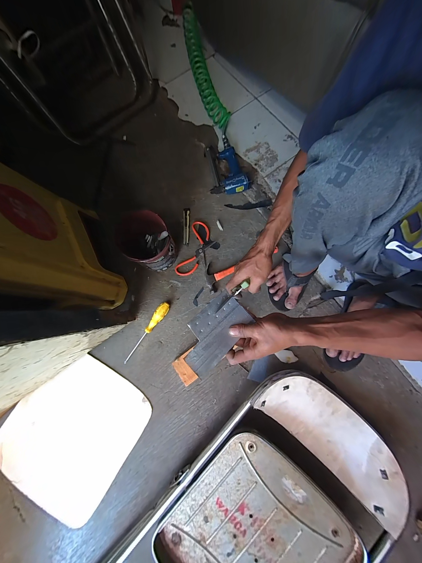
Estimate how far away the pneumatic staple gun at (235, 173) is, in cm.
65.6
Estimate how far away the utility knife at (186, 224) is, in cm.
63.6
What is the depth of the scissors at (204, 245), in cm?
62.0
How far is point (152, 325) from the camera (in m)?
0.554
